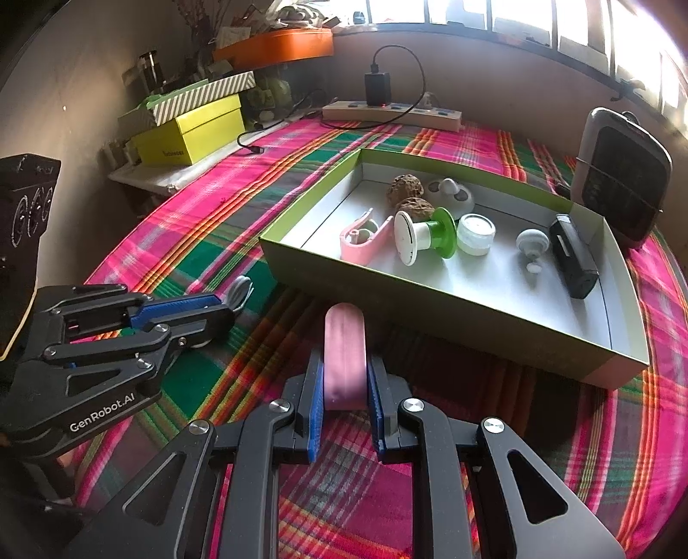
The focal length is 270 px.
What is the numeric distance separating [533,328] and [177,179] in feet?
1.545

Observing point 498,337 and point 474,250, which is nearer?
point 498,337

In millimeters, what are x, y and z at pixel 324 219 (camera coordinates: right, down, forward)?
(-14, -54, 201)

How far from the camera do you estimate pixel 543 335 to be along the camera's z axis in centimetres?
9.2

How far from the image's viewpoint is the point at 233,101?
14.91 inches

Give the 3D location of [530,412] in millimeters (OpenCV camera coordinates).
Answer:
(96, 63, 99)

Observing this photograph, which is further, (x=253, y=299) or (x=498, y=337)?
(x=253, y=299)

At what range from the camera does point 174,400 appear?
12.2 centimetres

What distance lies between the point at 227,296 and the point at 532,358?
0.178m

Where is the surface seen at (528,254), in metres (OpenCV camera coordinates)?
(0.133, -0.024, 0.153)

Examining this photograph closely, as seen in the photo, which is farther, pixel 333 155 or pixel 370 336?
pixel 333 155

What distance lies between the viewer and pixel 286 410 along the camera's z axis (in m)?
0.076

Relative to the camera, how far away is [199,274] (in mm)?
186

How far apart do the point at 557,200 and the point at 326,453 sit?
0.246 meters

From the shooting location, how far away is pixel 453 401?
11.1 centimetres

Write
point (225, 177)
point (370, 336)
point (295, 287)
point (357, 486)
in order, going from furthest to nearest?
point (225, 177) > point (295, 287) > point (370, 336) > point (357, 486)

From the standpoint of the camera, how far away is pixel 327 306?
0.154 meters

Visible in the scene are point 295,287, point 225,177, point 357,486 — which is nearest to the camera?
point 357,486

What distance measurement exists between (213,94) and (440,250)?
1.514 ft

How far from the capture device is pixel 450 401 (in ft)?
0.365

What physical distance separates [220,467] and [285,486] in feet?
0.154

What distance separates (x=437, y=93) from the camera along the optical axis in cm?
42.2

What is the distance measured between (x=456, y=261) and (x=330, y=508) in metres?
0.160
